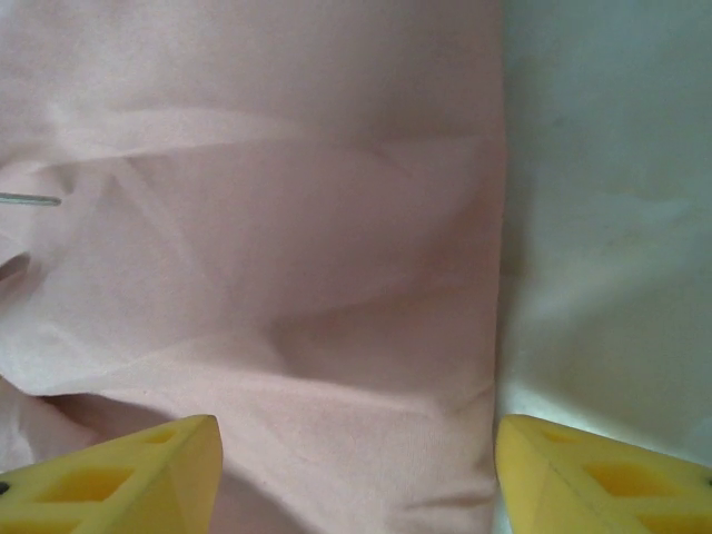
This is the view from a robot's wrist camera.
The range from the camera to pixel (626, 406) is 4 inches.
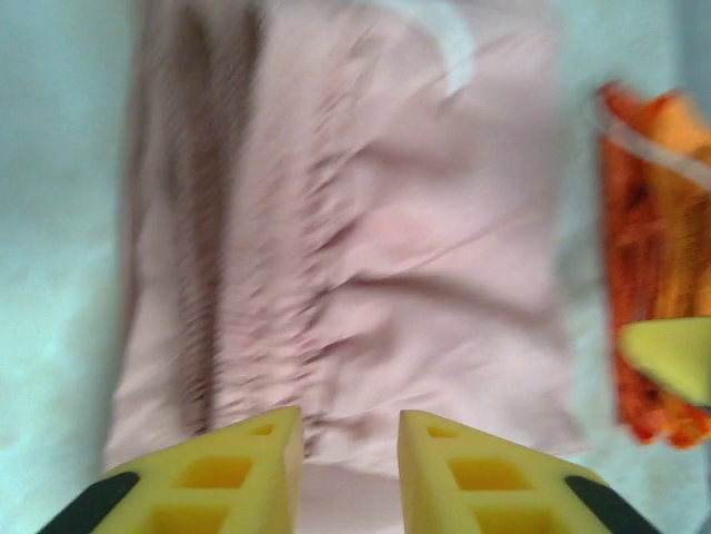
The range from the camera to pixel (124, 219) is 6 inches.
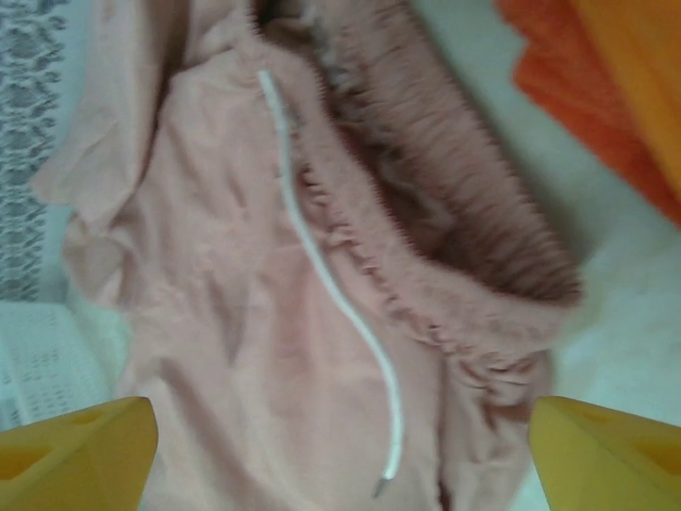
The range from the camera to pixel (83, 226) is 20 inches.
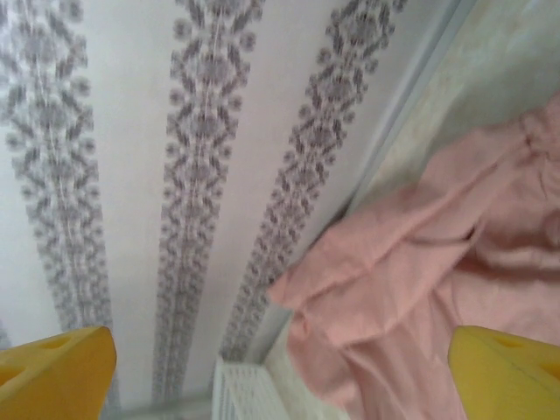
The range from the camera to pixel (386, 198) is 14 inches.
